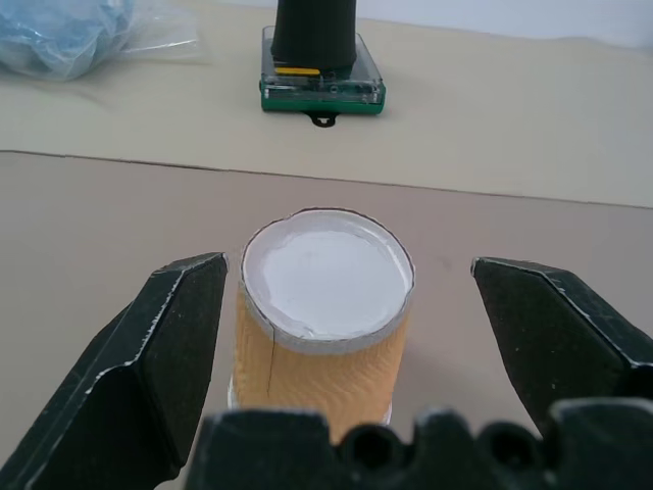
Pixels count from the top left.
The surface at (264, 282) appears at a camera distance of 10.6cm.
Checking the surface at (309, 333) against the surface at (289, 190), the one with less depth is the surface at (309, 333).
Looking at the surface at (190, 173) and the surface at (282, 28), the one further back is the surface at (282, 28).
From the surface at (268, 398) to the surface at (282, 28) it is 32.9cm.
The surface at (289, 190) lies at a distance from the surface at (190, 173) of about 7.0cm.
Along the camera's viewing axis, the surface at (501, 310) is 9.1cm out.
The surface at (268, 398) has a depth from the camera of 11.4cm.
